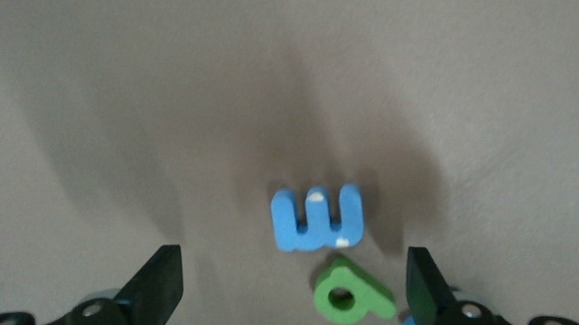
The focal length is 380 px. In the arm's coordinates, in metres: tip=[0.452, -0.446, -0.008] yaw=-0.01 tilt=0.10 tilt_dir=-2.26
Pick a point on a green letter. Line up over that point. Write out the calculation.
Green letter: at (353, 291)
Where the gripper would land: (294, 268)
Error right in the image ≈ 0.025 m
Error up in the image ≈ -0.006 m
Image right, in the arm's axes = (cos(yaw), sin(yaw)) = (cos(-0.01), sin(-0.01)) = (1.000, -0.010)
Image up, in the arm's axes = (-sin(yaw), cos(yaw)) = (0.010, 1.000)
Move = error right × image right + error up × image up = 0.025 × (1.000, -0.010) + (-0.006) × (0.010, 1.000) = (0.025, -0.006) m
Goal = tip + move = (0.452, -0.446) + (0.025, -0.006) = (0.477, -0.452) m
Distance to move = √(0.025² + (-0.006)²) = 0.026 m
Lined up to begin with (within 0.02 m)? 0.026 ≥ 0.02, so no
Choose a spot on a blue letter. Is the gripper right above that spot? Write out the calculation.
Blue letter: at (316, 219)
Where the gripper would land: (294, 268)
Error right in the image ≈ 0.011 m
Error up in the image ≈ 0.026 m
Image right, in the arm's axes = (cos(yaw), sin(yaw)) = (cos(-0.01), sin(-0.01)) = (1.000, -0.010)
Image up, in the arm's axes = (-sin(yaw), cos(yaw)) = (0.010, 1.000)
Move = error right × image right + error up × image up = 0.011 × (1.000, -0.010) + 0.026 × (0.010, 1.000) = (0.011, 0.026) m
Goal = tip + move = (0.452, -0.446) + (0.011, 0.026) = (0.463, -0.420) m
Distance to move = √(0.011² + 0.026²) = 0.028 m
Lined up (within 0.02 m)? 0.028 ≥ 0.02, so no
